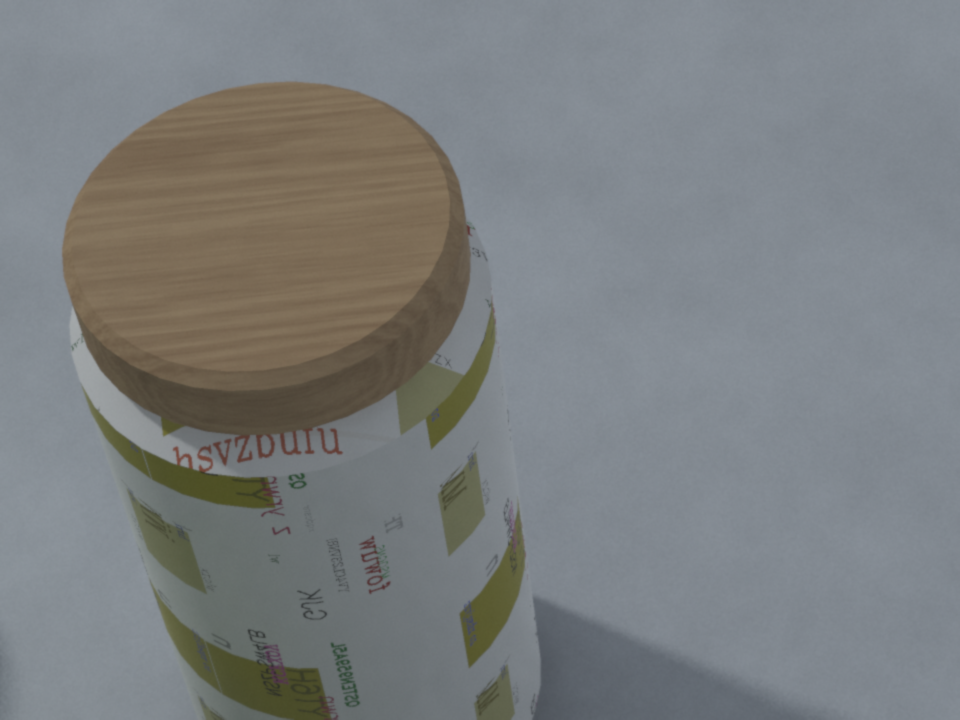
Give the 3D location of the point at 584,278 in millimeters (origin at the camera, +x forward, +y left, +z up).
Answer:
(553, -23, 18)

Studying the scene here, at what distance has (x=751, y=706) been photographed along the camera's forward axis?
485 millimetres

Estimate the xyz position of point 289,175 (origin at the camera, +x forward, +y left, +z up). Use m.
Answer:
(0.388, 0.029, 0.028)

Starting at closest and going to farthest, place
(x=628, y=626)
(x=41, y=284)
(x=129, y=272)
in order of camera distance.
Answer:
1. (x=129, y=272)
2. (x=628, y=626)
3. (x=41, y=284)

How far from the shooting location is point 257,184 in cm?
38.7

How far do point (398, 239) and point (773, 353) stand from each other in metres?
0.176

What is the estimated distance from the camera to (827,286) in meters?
0.546

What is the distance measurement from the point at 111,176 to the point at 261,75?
0.213 metres

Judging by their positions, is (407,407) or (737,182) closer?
(407,407)

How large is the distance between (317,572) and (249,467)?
29 millimetres

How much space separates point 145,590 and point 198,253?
5.91 inches

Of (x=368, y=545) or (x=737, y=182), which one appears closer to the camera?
(x=368, y=545)

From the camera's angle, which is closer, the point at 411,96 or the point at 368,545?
the point at 368,545

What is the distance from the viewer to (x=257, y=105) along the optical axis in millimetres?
397

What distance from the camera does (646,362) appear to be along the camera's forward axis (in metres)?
0.538

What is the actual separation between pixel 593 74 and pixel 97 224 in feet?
0.747

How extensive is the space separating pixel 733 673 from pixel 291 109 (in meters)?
0.158

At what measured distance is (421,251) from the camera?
0.376 m

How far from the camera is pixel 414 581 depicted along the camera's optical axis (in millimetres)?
410

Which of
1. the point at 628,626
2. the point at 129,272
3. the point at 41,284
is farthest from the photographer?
the point at 41,284

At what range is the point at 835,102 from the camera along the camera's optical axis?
0.579 metres

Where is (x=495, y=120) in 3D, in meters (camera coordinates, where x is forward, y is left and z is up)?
(0.585, -0.004, 0.055)

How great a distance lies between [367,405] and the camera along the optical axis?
375 mm
